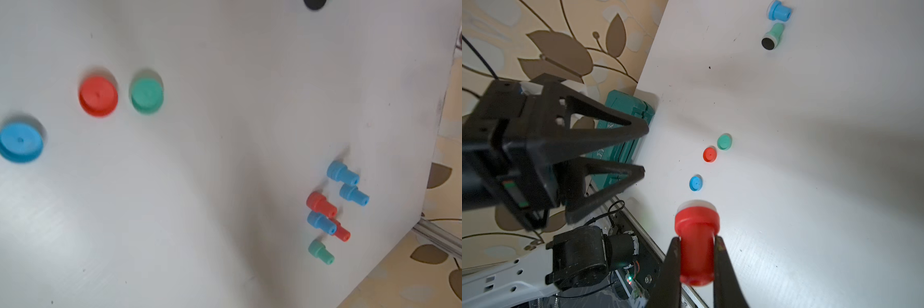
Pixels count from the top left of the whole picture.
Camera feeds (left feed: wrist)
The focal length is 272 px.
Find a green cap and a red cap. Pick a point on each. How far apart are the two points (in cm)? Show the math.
Green cap: at (147, 95), depth: about 21.5 cm
Red cap: at (98, 97), depth: about 19.6 cm
Offset across the image: about 3.2 cm
Depth offset = 21.5 - 19.6 = 1.9 cm
Distance = sqrt(offset across the image^2 + depth offset^2) = sqrt(3.2^2 + 1.9^2) = 3.7 cm
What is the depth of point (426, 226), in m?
0.76
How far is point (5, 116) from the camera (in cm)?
17.5
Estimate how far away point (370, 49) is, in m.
0.34
